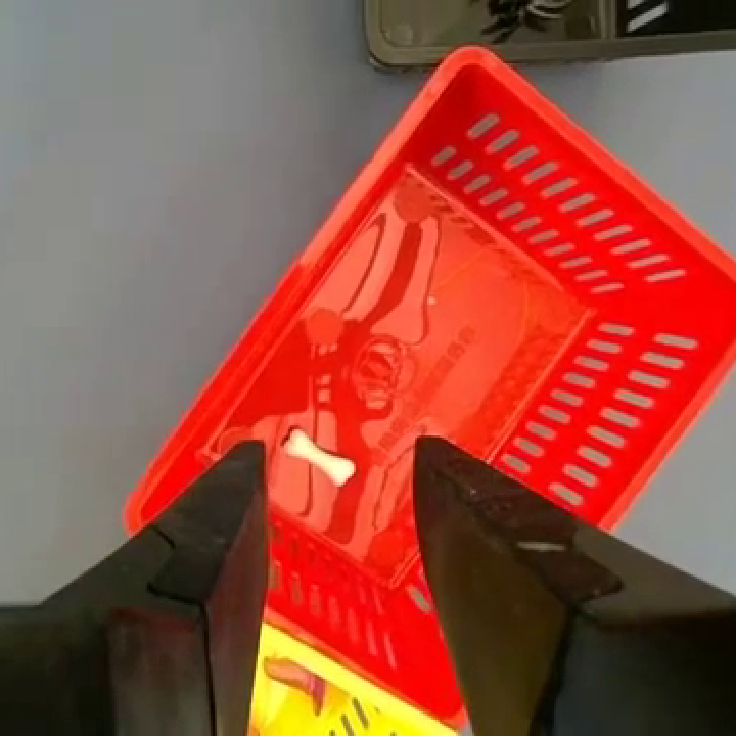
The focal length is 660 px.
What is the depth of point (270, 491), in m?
0.23
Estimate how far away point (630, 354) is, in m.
0.21
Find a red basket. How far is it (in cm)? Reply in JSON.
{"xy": [510, 313], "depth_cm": 23.0}
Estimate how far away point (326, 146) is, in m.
0.22
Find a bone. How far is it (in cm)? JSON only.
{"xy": [338, 467], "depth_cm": 22.4}
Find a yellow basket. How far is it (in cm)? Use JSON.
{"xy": [287, 696], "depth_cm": 23.3}
